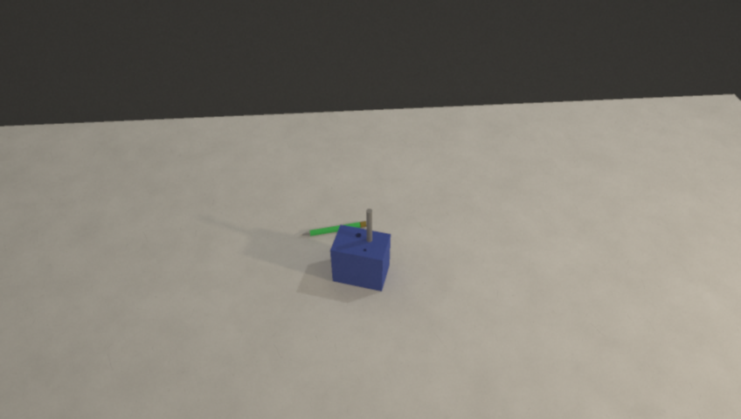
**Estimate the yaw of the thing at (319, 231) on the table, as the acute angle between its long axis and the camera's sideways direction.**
13 deg

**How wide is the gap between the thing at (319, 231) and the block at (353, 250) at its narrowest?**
2 in

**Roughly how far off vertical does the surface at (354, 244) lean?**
90 deg

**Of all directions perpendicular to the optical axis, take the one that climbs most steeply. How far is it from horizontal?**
44 deg

